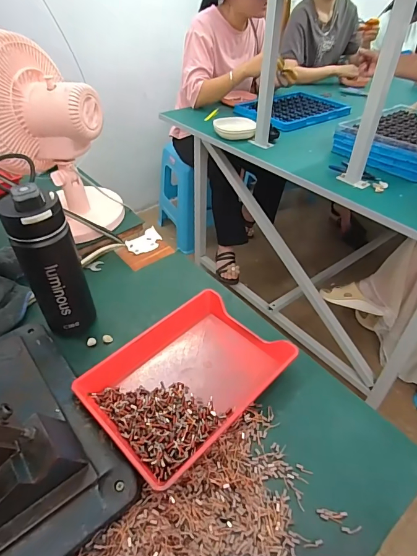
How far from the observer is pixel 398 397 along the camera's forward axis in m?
1.287

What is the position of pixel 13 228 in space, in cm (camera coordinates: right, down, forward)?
(-22.1, -5.7, 41.1)

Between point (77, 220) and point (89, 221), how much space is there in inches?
0.91

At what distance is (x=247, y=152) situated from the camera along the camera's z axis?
116.0cm

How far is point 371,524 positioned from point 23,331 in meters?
0.492

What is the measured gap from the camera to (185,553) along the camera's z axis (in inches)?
13.42

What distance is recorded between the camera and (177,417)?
1.413 feet

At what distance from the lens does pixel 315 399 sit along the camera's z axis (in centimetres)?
45.9

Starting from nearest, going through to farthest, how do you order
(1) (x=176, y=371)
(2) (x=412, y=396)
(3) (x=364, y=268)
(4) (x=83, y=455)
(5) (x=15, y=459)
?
(5) (x=15, y=459), (4) (x=83, y=455), (1) (x=176, y=371), (2) (x=412, y=396), (3) (x=364, y=268)

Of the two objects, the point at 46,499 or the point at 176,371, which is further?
the point at 176,371

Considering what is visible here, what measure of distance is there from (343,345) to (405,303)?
0.272m

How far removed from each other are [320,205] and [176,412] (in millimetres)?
2048

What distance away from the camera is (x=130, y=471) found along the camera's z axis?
0.383 metres

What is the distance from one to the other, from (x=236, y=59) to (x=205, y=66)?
0.632ft

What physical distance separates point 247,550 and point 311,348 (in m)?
1.035

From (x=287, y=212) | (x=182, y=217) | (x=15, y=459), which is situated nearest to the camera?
(x=15, y=459)

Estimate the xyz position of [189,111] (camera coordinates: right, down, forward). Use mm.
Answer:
(-74, -632, 1368)

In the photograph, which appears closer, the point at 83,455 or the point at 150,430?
the point at 83,455

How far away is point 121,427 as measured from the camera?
42.0 cm

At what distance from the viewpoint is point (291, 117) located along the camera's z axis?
52.87 inches

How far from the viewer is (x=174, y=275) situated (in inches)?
25.63

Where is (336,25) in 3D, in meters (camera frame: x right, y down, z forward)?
(0.606, -1.194, 1.706)

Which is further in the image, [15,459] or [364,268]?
[364,268]
